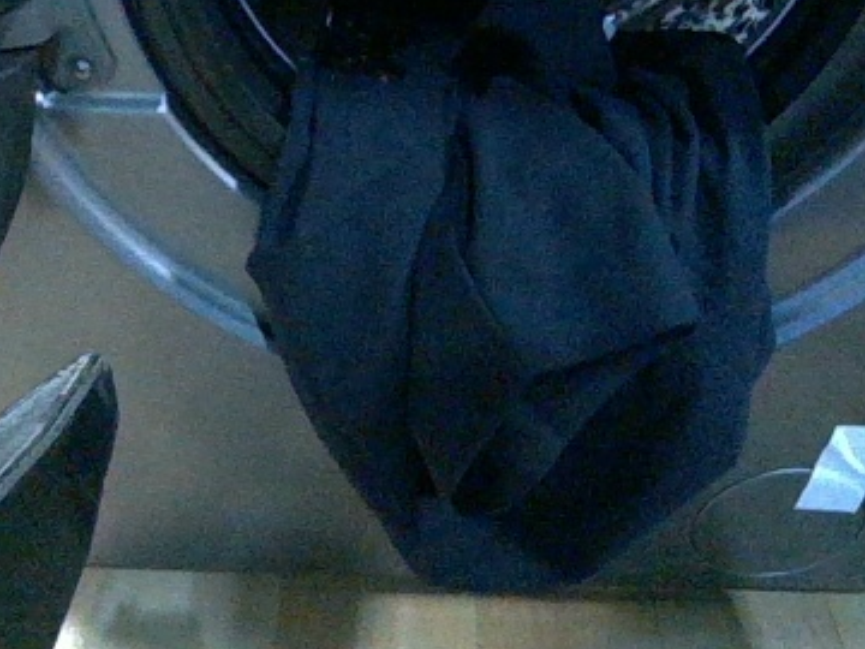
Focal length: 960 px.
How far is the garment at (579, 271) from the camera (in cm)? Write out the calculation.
Actual size ≈ 24.2 cm
Edges: (291, 382), (769, 199)
Size in the image = √((769 − 291)² + (382 − 199)²) = 512 px
Distance from the camera = focal length × actual size / size in the image = 960 × 24.2 / 512 = 45.4 cm
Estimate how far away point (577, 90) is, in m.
0.48
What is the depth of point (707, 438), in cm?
48.4
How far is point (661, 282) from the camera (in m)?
0.41
